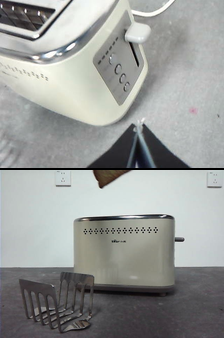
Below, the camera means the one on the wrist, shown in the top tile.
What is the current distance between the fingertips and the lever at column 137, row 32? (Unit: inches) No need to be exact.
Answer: Estimated at 7in.
